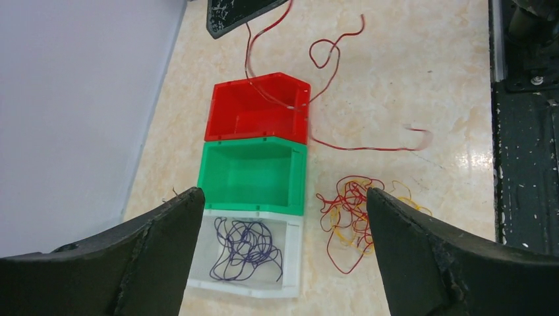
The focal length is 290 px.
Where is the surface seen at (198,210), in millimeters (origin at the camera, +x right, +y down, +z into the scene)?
(-42, 26, 138)

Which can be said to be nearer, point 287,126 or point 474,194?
point 474,194

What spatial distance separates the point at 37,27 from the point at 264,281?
60.4 centimetres

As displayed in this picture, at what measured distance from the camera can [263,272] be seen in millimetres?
476

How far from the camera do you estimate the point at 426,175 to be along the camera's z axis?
1.425 feet

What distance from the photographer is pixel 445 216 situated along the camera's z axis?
40.8 cm

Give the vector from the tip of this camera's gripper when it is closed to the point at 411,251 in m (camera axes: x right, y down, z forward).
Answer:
(0.043, 0.012, -0.054)

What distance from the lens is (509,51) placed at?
431 millimetres

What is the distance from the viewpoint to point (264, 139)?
0.47 metres

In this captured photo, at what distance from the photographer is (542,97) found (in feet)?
1.32

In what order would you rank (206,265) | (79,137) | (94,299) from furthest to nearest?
(79,137), (206,265), (94,299)

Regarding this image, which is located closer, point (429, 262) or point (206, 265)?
point (429, 262)

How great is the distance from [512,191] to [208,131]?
1.569 ft

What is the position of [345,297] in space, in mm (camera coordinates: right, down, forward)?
(93, 211, 426)

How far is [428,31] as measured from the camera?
502mm

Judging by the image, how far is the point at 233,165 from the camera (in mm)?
568

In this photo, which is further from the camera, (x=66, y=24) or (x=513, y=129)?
(x=66, y=24)

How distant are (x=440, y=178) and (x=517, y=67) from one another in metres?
0.20

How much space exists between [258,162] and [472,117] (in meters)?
0.36

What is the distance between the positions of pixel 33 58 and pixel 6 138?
149mm

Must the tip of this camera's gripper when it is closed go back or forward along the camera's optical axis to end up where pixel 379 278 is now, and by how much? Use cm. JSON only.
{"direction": "forward", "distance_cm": 26.8}

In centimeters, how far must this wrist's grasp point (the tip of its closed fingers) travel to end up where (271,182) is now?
37.9

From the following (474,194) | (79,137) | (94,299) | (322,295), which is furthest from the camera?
(79,137)

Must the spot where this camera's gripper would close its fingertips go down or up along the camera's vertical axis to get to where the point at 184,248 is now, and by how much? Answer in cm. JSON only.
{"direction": "down", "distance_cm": 1.9}

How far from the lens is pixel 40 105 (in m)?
0.52

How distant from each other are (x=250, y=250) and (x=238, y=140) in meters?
0.19

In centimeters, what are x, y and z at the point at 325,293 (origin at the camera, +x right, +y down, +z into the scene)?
(6.4, 21.0, 43.8)
